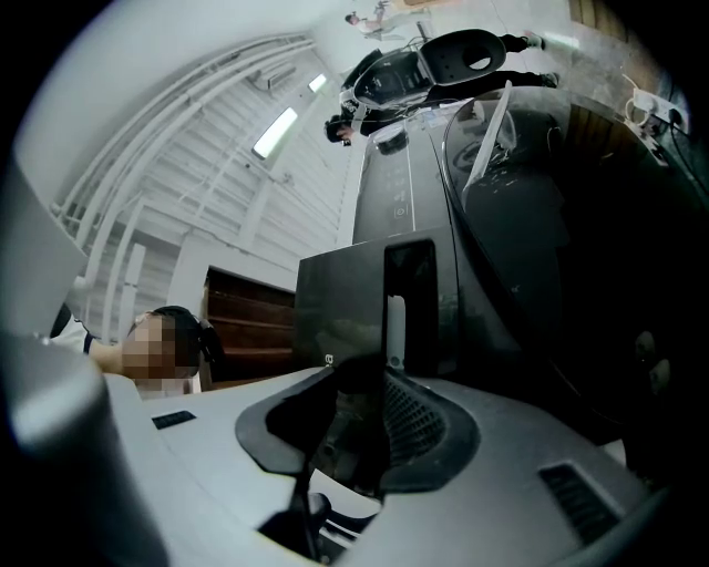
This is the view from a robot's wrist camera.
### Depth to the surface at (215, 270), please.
roughly 4.1 ft

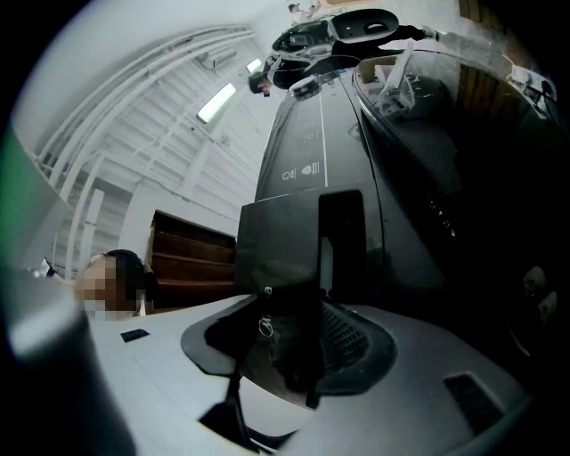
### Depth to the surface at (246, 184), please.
roughly 8.4 ft

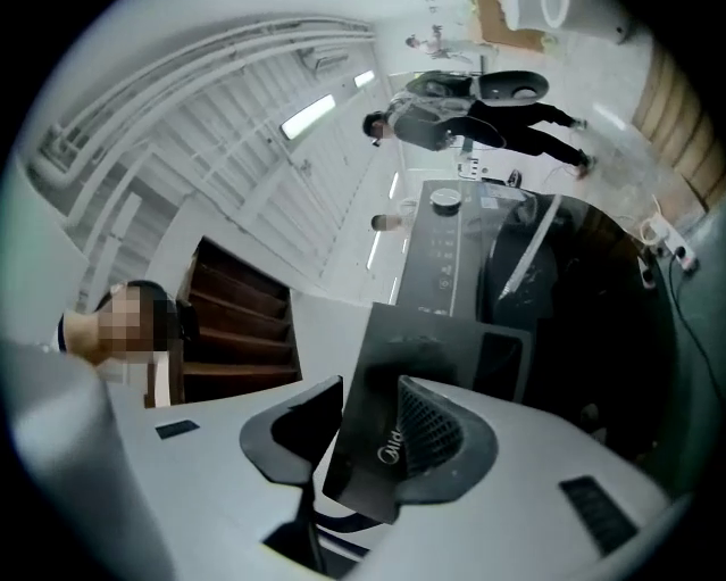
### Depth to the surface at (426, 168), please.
roughly 16.9 ft

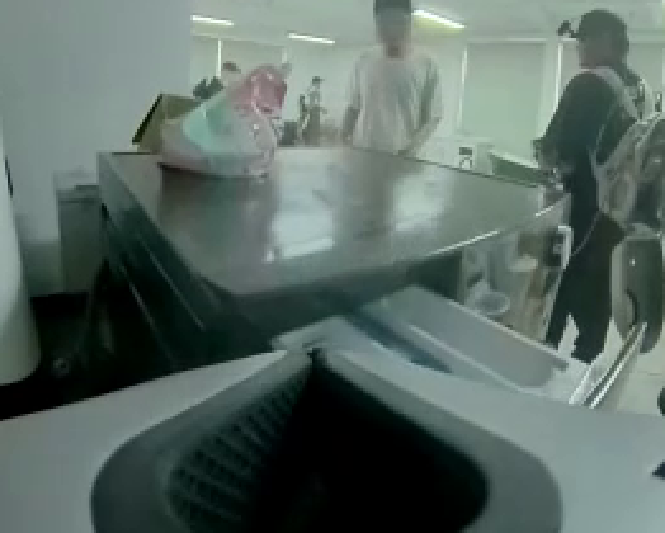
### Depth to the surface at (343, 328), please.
roughly 0.8 ft

